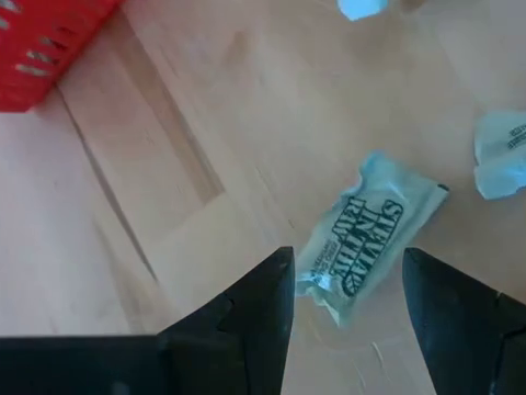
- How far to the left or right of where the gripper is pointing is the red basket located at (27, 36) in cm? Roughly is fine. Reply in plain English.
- It comes to 12 centimetres to the left.
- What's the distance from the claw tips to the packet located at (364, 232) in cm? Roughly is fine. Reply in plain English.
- It measures 1 centimetre.
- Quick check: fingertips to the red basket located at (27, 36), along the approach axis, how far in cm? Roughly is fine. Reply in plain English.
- 4 centimetres along the approach axis.
